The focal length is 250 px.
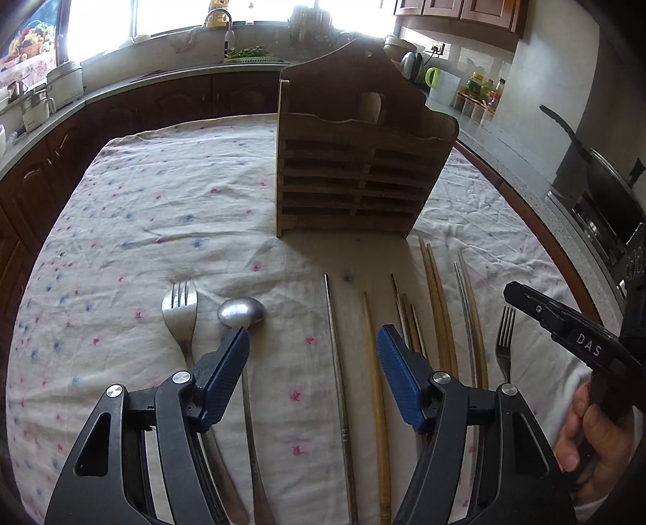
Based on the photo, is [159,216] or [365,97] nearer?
[365,97]

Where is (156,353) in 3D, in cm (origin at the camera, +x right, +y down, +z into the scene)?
(-10.9, 6.2, 14.4)

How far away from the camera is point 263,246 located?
0.219m

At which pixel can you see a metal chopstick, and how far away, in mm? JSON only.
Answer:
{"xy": [333, 343], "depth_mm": 171}

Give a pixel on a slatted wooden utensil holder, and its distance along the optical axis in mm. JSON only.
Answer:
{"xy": [355, 174], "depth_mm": 188}

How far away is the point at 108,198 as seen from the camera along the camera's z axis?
23.8cm

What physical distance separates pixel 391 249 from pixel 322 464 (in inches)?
7.80

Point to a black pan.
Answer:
(598, 162)

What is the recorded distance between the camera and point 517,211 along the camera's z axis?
1.274 feet

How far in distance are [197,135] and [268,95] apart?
830 millimetres

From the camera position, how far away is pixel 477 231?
28.9cm

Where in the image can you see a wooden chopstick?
(374, 364)

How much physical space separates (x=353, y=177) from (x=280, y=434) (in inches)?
7.58

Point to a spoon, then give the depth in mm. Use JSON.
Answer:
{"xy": [241, 312], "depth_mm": 172}

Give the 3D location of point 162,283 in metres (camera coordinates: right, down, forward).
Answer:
(-0.122, 0.015, 0.180)

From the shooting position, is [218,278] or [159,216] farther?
[159,216]

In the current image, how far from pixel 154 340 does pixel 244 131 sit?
0.366 meters

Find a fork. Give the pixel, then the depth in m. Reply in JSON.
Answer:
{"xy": [181, 311], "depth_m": 0.156}

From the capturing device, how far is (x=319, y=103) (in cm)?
18.4

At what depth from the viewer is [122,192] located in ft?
0.815

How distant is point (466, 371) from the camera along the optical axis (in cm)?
16.4

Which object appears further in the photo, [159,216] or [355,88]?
[159,216]

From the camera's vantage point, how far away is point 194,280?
187 mm
